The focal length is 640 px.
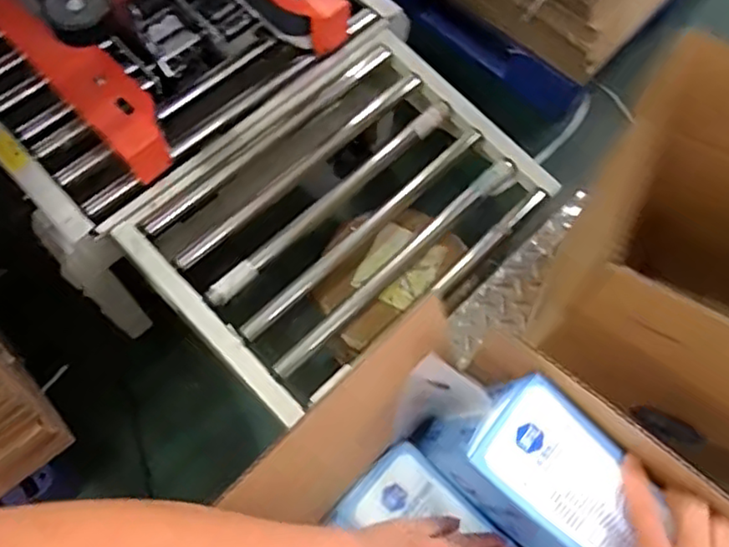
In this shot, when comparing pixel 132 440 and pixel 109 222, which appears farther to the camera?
pixel 132 440

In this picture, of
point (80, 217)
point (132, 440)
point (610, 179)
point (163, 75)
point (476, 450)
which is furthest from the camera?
point (132, 440)

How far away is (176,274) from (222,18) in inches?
19.22

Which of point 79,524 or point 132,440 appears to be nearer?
point 79,524

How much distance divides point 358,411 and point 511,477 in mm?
125

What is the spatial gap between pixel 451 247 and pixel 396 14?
421 millimetres

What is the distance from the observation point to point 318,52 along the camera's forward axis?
1.07 metres

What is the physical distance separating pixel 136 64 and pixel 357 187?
430 millimetres

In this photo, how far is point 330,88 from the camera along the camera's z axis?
3.567ft

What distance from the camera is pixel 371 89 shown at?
1.09 metres

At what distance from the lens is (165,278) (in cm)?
93.8

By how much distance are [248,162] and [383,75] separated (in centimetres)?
27.4

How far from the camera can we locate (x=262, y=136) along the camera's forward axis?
1.05 metres

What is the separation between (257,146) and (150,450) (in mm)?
677

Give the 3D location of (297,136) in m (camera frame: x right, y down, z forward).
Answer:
(-0.112, -0.227, 1.069)

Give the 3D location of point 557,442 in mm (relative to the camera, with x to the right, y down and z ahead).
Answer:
(141, 124, 473)

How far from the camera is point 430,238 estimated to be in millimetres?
1041

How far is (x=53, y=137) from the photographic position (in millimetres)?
1032

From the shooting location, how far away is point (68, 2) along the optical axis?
2.407ft

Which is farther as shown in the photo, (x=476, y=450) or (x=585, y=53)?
(x=585, y=53)

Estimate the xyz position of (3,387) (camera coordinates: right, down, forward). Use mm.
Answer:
(-535, 169, 956)

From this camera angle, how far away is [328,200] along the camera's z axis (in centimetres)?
101.9

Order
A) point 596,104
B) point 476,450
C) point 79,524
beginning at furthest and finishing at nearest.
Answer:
point 596,104
point 476,450
point 79,524
